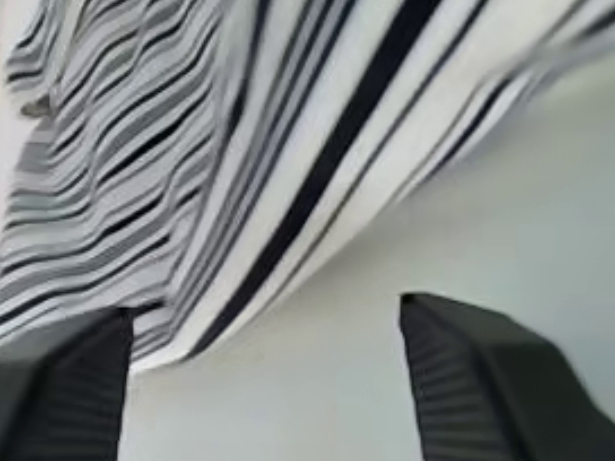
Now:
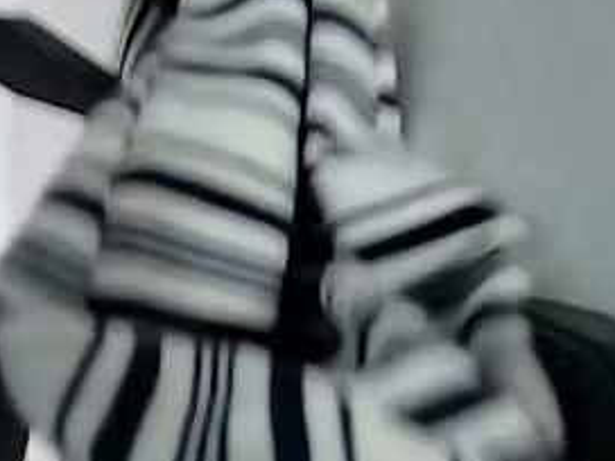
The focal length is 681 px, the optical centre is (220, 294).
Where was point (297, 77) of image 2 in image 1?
out of view
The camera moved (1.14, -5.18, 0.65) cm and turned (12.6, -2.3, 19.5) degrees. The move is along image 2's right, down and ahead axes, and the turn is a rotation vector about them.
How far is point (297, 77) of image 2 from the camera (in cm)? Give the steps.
In image 1: out of view, so can't triangulate
Depth by eye ≈ 10.1 cm
